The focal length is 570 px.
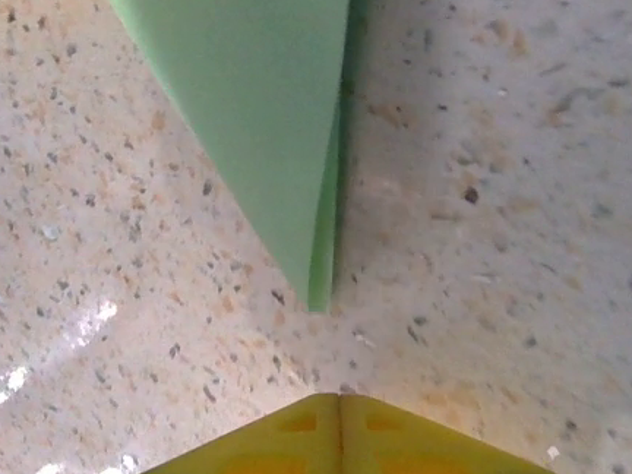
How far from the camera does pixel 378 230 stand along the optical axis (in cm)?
8.4

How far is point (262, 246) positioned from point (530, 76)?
0.170ft

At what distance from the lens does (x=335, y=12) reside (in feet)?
0.234

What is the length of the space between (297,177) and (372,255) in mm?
16

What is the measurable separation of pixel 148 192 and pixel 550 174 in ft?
0.237

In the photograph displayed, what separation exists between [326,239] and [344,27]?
0.031 meters

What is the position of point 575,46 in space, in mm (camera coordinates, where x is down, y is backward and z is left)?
(-21, -60, -28)

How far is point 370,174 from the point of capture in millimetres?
81

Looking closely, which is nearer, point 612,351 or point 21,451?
point 612,351

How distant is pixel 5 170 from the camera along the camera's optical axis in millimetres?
132

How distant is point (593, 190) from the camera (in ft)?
0.214

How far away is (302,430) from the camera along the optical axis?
0.259 feet

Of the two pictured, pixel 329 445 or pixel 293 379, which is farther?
pixel 293 379

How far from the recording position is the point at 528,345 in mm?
78

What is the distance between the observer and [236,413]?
0.396 feet

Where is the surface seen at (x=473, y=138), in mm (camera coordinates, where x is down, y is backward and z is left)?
(-12, -71, -20)

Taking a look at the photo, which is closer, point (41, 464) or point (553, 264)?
point (553, 264)
